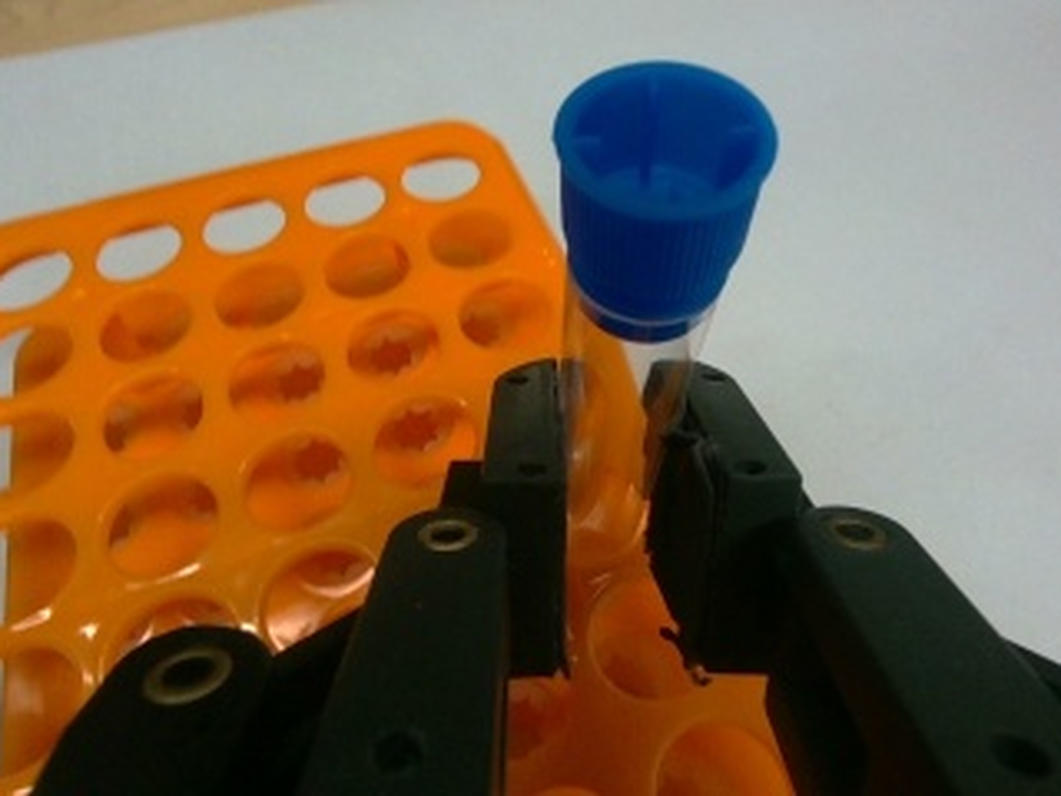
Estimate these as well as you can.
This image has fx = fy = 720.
- What's the grasp width for the blue cap near (x=661, y=213) (cm)?
- 1.3 centimetres
- What distance separates the blue cap near (x=661, y=213) from the camera?
A: 3.2 centimetres
B: 4.8 centimetres
- B: 4.8 centimetres
- The orange rack near (x=220, y=399) is how far from the blue cap near (x=661, y=213)?
A: 5.1 centimetres
B: 11.0 centimetres
- B: 11.0 centimetres
- Give me the longest visible dimension of the blue cap near (x=661, y=213).
A: 3.2 centimetres
B: 2.0 centimetres
- B: 2.0 centimetres
- Report the depth value at the orange rack near (x=220, y=399).
A: 57.0 centimetres
B: 27.6 centimetres
C: 13.4 centimetres
D: 117.7 centimetres
- C: 13.4 centimetres
